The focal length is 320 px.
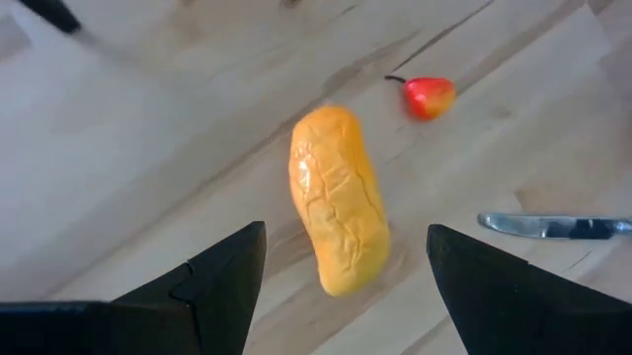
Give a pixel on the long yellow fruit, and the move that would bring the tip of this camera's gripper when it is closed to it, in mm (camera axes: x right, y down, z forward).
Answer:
(338,201), offset (1, -7, 73)

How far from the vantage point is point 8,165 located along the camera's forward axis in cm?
20.7

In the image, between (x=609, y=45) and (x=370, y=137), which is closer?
(x=370, y=137)

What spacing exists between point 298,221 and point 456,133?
0.449 ft

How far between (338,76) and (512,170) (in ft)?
0.50

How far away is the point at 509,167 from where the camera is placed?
0.25m

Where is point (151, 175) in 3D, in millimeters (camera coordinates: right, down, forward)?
(-114, -4, 218)

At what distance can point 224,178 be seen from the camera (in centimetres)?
22.3

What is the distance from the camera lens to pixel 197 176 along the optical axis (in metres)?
0.22

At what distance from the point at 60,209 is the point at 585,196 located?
0.39 meters

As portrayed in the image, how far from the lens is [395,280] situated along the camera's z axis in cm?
23.8

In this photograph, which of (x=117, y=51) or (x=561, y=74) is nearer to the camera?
(x=117, y=51)

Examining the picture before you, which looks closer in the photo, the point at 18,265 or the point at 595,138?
the point at 18,265

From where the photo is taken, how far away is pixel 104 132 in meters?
0.21

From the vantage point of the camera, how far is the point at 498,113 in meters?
0.25

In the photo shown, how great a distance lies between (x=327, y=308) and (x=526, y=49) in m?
0.25

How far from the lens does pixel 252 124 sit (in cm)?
22.6

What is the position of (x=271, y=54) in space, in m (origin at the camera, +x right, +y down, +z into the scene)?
(-0.034, -0.089, 0.227)
